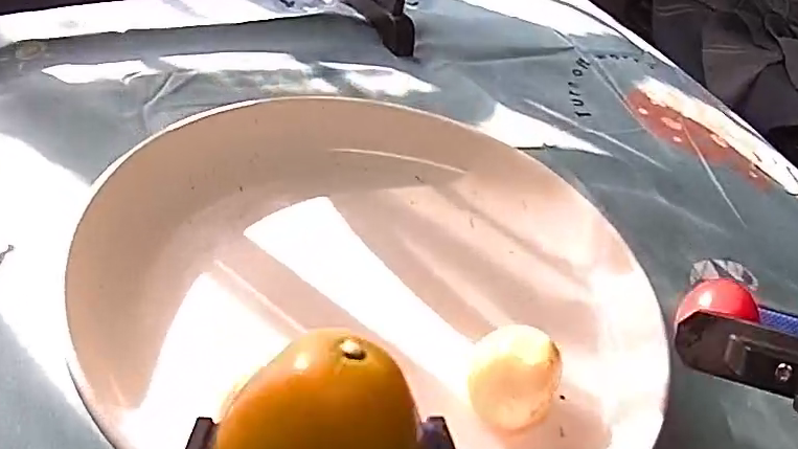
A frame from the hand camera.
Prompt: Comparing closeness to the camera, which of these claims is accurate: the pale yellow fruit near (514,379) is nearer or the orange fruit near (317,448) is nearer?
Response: The orange fruit is nearer

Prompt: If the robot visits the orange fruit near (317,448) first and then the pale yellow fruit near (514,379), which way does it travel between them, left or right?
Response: Right

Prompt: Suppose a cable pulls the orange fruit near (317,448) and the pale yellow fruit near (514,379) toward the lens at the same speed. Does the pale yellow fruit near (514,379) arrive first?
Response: No

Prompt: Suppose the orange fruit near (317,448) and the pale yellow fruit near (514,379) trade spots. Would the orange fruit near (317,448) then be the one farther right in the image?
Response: Yes

